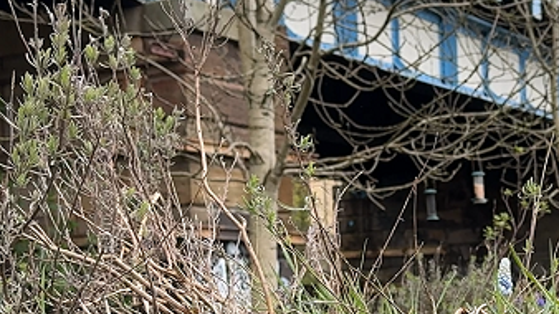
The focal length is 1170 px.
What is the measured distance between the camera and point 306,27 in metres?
11.7

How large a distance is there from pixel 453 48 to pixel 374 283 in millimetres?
10265

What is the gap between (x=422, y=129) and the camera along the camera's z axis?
28.1 feet

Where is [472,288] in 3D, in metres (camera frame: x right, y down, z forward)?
(0.63, 0.43, 3.78)

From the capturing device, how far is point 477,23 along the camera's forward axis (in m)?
13.7

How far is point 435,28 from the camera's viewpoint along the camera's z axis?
1235 centimetres

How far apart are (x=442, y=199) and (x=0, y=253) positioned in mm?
21391

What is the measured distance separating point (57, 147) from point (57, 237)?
0.26 metres

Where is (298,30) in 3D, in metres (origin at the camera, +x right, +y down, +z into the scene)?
(0.19, -1.22, 11.49)

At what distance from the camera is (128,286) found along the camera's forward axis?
3068 mm

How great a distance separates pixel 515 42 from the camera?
12.8 meters

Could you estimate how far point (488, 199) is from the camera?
24.1 m

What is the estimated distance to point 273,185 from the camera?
647cm

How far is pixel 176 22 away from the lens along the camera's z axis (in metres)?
4.13

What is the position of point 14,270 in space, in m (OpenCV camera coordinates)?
(-0.68, 0.29, 3.10)

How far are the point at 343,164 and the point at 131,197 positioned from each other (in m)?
3.77

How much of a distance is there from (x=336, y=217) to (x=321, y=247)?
79 centimetres

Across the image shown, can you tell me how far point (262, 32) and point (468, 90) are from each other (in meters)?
7.54
